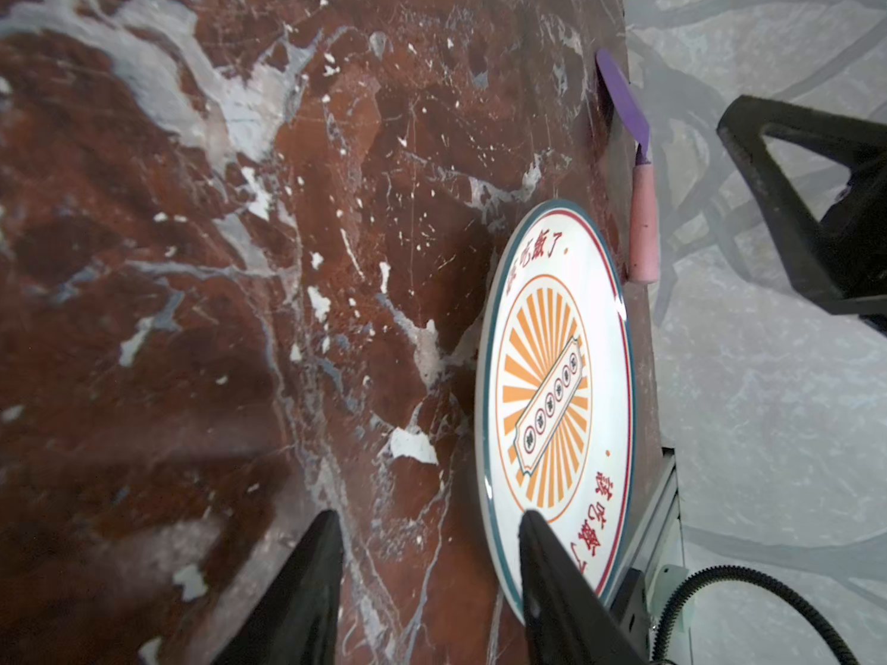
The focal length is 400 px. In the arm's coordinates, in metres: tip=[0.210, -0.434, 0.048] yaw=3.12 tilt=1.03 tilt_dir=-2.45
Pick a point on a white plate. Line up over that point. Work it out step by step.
White plate: pixel (555, 356)
Spot straight below the gripper: (331, 504)
Offset right in the image ≈ 0.146 m
Offset up in the image ≈ 0.041 m
Image right, in the arm's axes = (cos(yaw), sin(yaw)) = (cos(3.12), sin(3.12)) = (-1.000, 0.022)
Image up, in the arm's axes = (-sin(yaw), cos(yaw)) = (-0.022, -1.000)
Move = offset right · image right + offset up · image up = 0.146 · (-1.000, 0.022) + 0.041 · (-0.022, -1.000) = (-0.147, -0.038) m
Goal = tip + move = (0.210, -0.434) + (-0.147, -0.038) = (0.063, -0.472) m
Distance to move = √((-0.147)² + (-0.038)²) = 0.152 m
Already lined up (within 0.02 m)? 0.152 ≥ 0.02, so no
